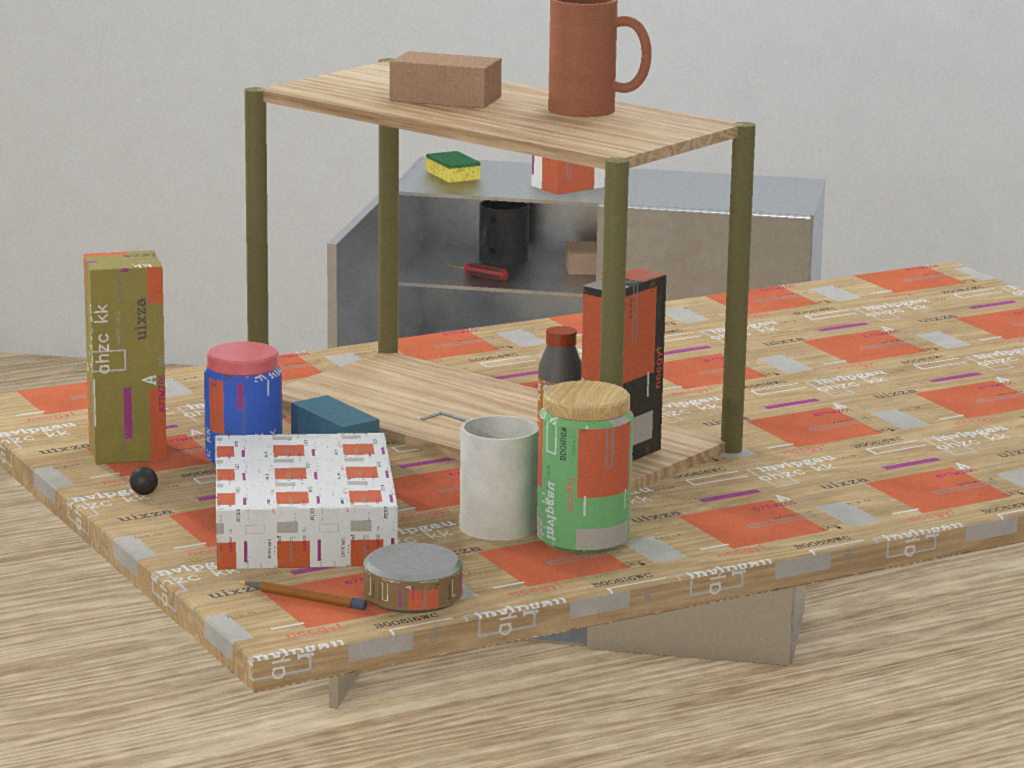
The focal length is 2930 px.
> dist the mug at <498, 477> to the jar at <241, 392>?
1.0 feet.
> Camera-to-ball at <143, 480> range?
9.0 feet.
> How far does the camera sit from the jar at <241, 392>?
9.2 feet.
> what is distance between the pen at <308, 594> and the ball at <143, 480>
1.0 feet.
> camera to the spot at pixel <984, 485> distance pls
9.3 feet.
